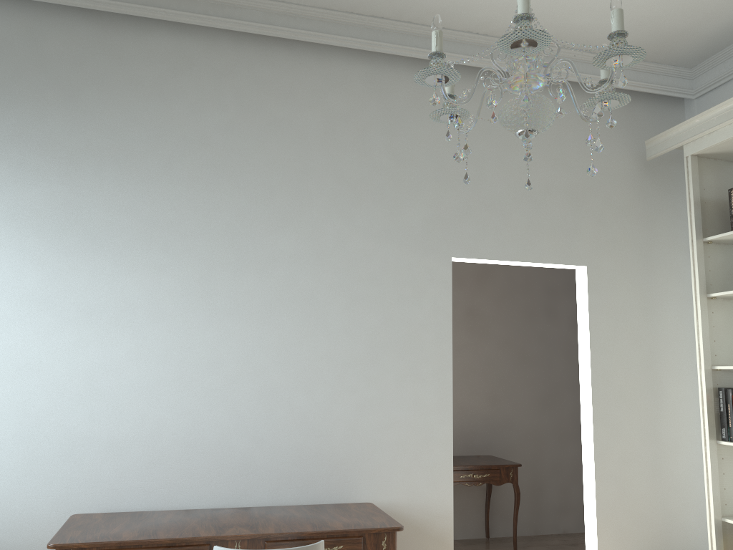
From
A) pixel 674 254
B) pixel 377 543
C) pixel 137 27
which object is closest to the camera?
pixel 377 543

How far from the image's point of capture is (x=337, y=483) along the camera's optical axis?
11.0ft

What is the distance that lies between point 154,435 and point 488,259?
2.09m

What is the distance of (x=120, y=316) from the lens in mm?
3194

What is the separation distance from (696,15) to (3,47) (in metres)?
3.73

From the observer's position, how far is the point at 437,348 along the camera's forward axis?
3613mm

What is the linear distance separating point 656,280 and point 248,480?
2.79m

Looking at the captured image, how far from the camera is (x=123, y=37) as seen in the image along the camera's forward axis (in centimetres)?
340

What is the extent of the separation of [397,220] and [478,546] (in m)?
2.85

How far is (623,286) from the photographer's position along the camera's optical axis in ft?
13.1

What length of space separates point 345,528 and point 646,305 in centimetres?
244

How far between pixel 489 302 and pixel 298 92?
2.72 metres

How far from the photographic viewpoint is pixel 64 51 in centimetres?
331

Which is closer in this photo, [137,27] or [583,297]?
[137,27]

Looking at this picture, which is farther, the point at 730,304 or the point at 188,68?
the point at 730,304

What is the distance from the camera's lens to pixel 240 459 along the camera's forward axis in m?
3.25

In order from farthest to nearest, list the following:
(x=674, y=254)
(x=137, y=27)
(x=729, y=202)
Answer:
(x=674, y=254) > (x=729, y=202) > (x=137, y=27)

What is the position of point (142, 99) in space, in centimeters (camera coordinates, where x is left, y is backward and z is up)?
(119, -338, 93)

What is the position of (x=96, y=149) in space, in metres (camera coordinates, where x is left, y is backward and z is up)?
(1.39, -3.28, 0.65)

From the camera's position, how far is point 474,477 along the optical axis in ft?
15.4

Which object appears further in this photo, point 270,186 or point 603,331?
point 603,331

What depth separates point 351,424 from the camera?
3.42 meters

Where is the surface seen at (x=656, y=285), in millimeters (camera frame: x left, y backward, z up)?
(-1853, -4062, -66)
